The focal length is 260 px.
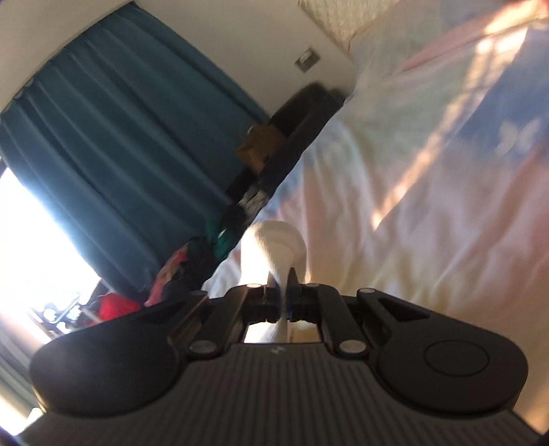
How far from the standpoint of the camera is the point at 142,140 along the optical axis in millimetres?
1389

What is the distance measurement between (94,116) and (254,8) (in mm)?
1169

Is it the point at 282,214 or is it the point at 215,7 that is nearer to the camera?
the point at 282,214

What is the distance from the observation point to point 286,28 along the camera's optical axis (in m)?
1.041

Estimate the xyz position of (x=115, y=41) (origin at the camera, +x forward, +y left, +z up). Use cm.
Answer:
(127.0, 122.5, 128.5)

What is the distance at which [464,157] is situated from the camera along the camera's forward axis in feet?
0.796

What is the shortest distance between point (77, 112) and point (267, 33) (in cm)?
129.8

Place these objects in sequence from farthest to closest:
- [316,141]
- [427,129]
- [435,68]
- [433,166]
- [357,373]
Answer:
[316,141] → [435,68] → [427,129] → [433,166] → [357,373]

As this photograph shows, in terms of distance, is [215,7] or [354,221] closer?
[354,221]

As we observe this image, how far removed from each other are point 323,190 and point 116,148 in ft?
4.682

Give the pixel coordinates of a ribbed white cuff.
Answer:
[275, 240]

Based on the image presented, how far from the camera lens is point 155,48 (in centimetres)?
140.7

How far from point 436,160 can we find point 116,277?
1.579m

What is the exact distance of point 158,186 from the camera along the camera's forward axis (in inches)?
56.16

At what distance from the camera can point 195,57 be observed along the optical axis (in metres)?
1.525

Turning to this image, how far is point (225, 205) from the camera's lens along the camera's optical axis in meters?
1.579

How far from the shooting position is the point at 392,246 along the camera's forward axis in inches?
10.67

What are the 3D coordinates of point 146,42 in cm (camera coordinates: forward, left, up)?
(137.5, 98.4, 126.6)
